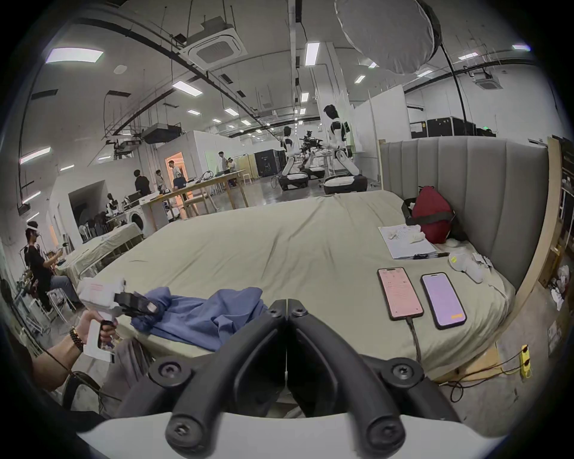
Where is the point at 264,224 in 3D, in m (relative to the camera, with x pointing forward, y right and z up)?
(0.890, -0.120, 0.028)

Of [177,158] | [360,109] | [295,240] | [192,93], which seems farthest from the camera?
[177,158]

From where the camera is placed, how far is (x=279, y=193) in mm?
4095

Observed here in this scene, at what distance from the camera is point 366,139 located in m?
3.106

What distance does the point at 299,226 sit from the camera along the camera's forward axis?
0.775m

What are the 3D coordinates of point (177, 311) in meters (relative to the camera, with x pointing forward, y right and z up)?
(0.363, -0.297, -0.222)

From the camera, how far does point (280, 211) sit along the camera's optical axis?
1053mm

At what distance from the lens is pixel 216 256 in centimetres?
65.0

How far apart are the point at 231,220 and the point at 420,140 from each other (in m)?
1.170

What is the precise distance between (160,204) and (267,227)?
293.1 centimetres

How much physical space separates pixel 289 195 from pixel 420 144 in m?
3.238

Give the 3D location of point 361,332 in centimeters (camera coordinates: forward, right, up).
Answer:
(26.5, 14.2, -19.5)

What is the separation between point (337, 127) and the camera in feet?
7.002

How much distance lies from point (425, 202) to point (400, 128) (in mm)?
2440

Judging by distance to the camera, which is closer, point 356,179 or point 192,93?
point 356,179

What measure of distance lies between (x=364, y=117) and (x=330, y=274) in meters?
3.823

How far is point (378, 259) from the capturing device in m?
0.447

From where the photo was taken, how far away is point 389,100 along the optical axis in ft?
6.247

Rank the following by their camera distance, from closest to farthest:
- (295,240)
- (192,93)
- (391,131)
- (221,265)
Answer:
(221,265), (295,240), (391,131), (192,93)

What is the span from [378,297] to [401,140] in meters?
2.849

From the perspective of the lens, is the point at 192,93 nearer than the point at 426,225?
No

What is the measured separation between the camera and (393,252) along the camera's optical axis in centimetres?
45.3

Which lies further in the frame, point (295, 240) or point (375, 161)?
point (375, 161)
